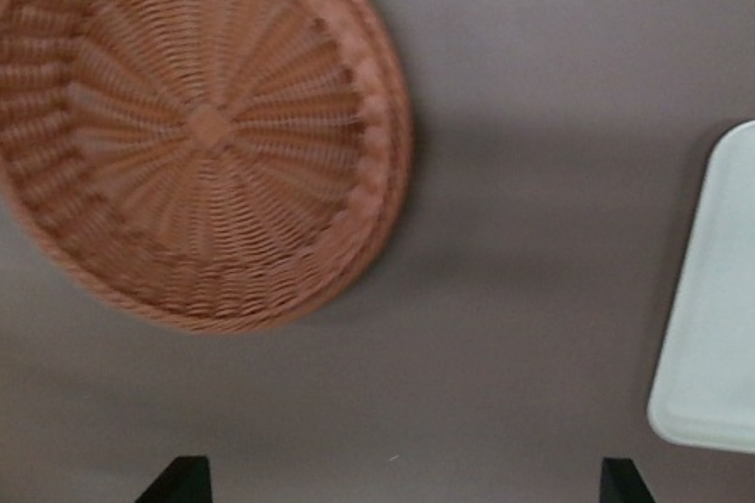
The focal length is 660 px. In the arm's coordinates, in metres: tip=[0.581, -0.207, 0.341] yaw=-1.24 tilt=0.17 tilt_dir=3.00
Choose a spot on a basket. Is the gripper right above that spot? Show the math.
Basket: pixel (189, 92)
Where the gripper would land: (477, 181)
Offset right in the image ≈ -0.206 m
Offset up in the image ≈ 0.066 m
Image right, in the arm's axes = (cos(yaw), sin(yaw)) = (cos(-1.24), sin(-1.24)) = (0.325, -0.946)
Image up, in the arm's axes = (-sin(yaw), cos(yaw)) = (0.946, 0.325)
Move = offset right × image right + offset up × image up = -0.206 × (0.325, -0.946) + 0.066 × (0.946, 0.325) = (-0.005, 0.216) m
New position = tip + move = (0.581, -0.207) + (-0.005, 0.216) = (0.576, 0.009) m
Distance to move = √((-0.005)² + 0.216²) = 0.216 m
Lined up (within 0.02 m)? 0.216 ≥ 0.02, so no
